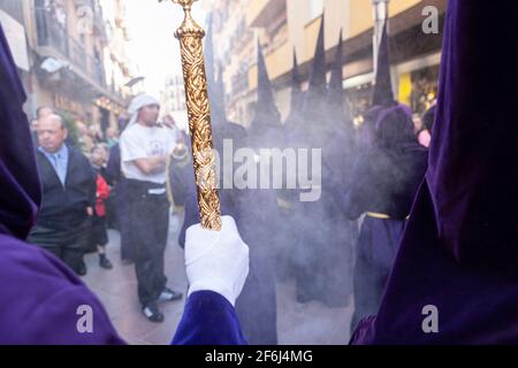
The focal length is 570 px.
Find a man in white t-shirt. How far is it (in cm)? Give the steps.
Position in the image: (147, 200)
Edges: (143, 94), (154, 320)
Size in the image = √((154 − 143)² + (320 − 94)²) = 226 px
True size ≈ 173.2 cm
Distance from the camera = focal length × true size / size in the image = 570 × 173.2 / 226 = 436.8 cm
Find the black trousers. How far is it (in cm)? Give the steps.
Position in the image: (149, 239)
Edges: (144, 182), (152, 301)
Size in the image = √((152 − 144)² + (301 − 182)²) = 119 px
True size ≈ 94.0 cm
Distance from the camera = focal length × true size / size in the image = 570 × 94.0 / 119 = 450.3 cm
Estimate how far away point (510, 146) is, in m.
2.053
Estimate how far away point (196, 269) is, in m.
2.448
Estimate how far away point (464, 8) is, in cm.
201.7
